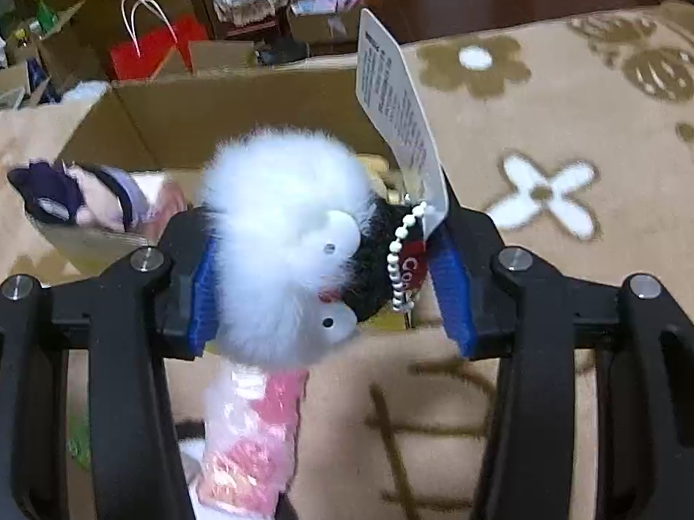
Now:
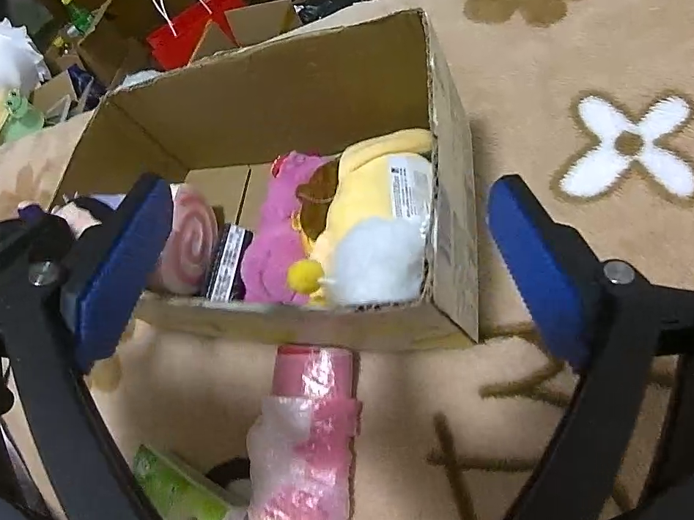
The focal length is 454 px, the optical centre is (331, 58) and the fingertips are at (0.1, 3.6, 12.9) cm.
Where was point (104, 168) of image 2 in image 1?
[98, 146]
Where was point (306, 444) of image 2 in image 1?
[261, 402]
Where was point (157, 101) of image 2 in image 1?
[156, 100]
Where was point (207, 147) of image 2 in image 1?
[180, 149]
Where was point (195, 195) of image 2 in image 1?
[176, 185]
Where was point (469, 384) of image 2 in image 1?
[401, 361]
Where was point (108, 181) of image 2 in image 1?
[101, 156]
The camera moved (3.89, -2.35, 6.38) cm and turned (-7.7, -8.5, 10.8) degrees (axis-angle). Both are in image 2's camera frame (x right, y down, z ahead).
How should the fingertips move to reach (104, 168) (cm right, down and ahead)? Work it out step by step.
Match in image 1: (98, 146)
Lens distortion: noticeable, but triangulation still works here
Corrected for the turn = (98, 146) rotated by (7.7, 8.5, -10.8) degrees = (194, 113)
Disparity in x = 194 - 104 = 90 px
Pixels from centre = 194 - 331 = -137 px
Depth = (focal length * move right - pixels from centre * move ahead) / disparity = (454 * 3.89 - (-137) * 6.38) / 90 = (1766.06 - (-874.06)) / 90 = 2640.12 / 90 = 29.3 cm
Right of the camera ~ -16.5 cm
Down from the camera ~ 8.0 cm
Offset = (right, down, depth) - fingertips = (-16.5, 8.0, 29.3) - (0.1, 3.6, 12.9) = (-16.6, 4.4, 16.4) cm
Between the fingers? no
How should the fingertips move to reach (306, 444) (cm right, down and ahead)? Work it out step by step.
Match in image 1: (261, 402)
Lens distortion: too large to triangulate
Depth by eye ~ 16.5 cm
Right of the camera ~ -1.2 cm
Down from the camera ~ 19.4 cm
Offset = (right, down, depth) - fingertips = (-1.2, 19.4, 16.5) - (0.1, 3.6, 12.9) = (-1.3, 15.8, 3.6) cm
Between the fingers? no
